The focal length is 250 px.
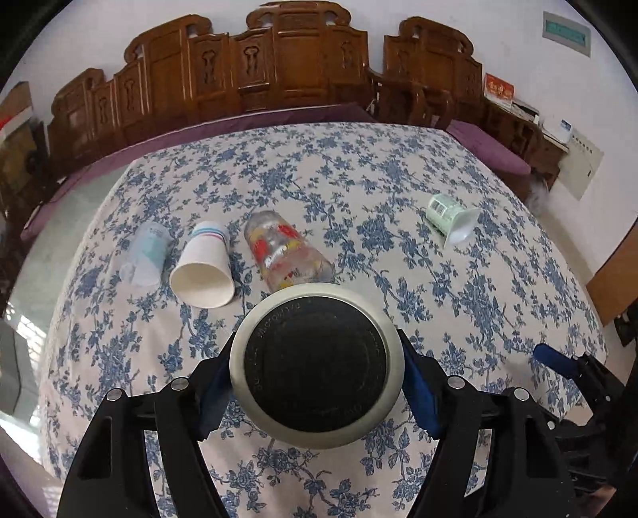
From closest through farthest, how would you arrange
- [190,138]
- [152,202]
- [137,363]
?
[137,363] < [152,202] < [190,138]

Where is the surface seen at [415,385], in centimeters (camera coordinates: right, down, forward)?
(3.9, 4.6, 8.5)

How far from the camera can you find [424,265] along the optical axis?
298 mm

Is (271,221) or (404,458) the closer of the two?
(404,458)

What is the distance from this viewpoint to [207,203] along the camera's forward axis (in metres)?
0.370

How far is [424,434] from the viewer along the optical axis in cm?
17.7

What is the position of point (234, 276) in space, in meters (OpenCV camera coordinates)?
(-0.102, 0.006, 0.285)

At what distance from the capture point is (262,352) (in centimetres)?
9.8

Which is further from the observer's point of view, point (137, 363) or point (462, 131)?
point (462, 131)

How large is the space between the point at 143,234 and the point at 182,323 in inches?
5.14

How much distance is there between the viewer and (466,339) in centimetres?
23.5

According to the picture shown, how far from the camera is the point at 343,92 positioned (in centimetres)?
101.6

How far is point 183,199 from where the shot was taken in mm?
382

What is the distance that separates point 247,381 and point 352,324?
51 mm

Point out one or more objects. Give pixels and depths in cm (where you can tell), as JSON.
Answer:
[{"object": "counter", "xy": [359, 167], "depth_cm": 44.0}, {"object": "printed glass", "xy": [285, 253]}, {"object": "paper cup", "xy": [205, 267], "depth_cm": 22.2}, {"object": "pale blue plastic cup", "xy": [146, 255], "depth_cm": 24.3}, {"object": "green-labelled yoghurt pot", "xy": [451, 217], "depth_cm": 29.2}]

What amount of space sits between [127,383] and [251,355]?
0.229 m

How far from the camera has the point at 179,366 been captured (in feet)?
0.700

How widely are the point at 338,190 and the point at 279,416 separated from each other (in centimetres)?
36.3
